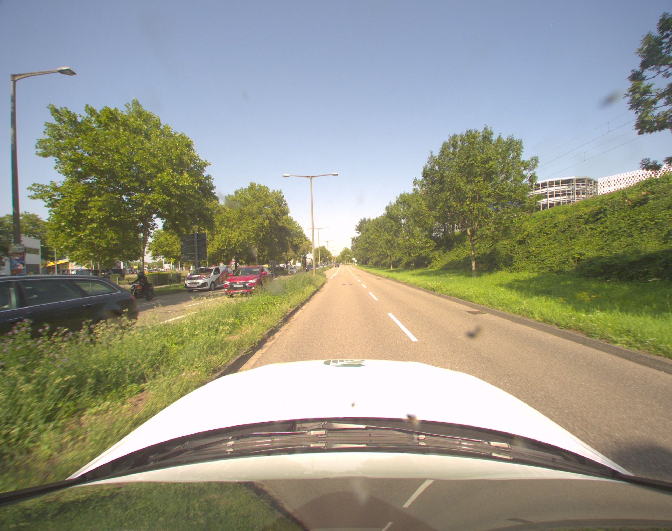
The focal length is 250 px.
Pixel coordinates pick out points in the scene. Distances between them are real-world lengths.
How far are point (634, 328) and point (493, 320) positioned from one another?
2.64 metres

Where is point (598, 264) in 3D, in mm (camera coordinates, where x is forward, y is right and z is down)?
(10309, 10581, 26)

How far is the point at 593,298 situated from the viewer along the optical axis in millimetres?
7290

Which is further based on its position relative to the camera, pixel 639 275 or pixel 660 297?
pixel 639 275

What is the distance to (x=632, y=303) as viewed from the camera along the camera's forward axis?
6633 millimetres

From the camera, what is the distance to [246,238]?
120 feet

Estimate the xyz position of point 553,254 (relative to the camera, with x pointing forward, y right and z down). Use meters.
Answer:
(14.80, 12.53, -0.54)

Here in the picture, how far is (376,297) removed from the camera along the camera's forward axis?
1145 centimetres

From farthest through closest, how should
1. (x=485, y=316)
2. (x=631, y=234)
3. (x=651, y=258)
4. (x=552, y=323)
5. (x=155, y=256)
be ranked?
(x=155, y=256)
(x=631, y=234)
(x=651, y=258)
(x=485, y=316)
(x=552, y=323)

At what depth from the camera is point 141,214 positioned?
613 inches

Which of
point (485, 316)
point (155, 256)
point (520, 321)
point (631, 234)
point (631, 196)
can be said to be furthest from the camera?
point (155, 256)

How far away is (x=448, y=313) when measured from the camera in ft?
25.4

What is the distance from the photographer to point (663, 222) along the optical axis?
36.1 feet

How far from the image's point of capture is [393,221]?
99.0 ft

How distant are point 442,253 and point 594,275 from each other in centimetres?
2507

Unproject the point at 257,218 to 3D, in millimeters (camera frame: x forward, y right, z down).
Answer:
(37931, -12637, -6837)

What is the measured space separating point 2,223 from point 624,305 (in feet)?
127

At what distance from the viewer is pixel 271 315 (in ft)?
21.6

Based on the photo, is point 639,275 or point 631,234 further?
point 631,234

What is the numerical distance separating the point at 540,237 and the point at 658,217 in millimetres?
7418

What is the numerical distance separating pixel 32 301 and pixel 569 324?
977cm

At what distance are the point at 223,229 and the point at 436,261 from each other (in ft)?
104

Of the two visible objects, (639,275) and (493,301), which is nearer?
(493,301)
